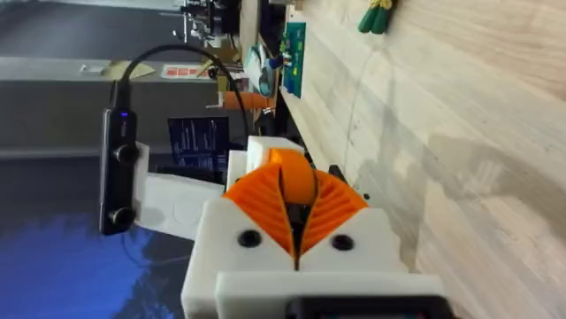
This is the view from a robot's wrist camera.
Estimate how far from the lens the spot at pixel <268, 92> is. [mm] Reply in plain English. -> That's 1612 mm.
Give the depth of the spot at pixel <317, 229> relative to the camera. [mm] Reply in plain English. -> Around 151 mm.
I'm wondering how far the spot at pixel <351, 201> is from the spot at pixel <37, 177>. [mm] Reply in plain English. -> Roughly 3441 mm.
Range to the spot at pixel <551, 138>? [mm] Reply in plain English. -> Looks like 199 mm.
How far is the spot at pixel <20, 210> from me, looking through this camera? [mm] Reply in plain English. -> I'd estimate 2538 mm.
